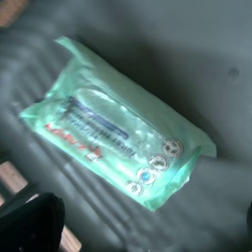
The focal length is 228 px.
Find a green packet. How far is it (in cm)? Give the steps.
Position in the image: (118, 151)
Opposite edges: (53, 85), (189, 177)
Size in the image = sqrt((189 - 53)^2 + (177 - 85)^2) = 164 px
Physical size: about 11.7 cm
Depth = focal length * physical size / size in the image = 228 * 11.7 / 164 = 16.3 cm
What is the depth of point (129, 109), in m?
0.148
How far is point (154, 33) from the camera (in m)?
0.152
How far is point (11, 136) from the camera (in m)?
0.191
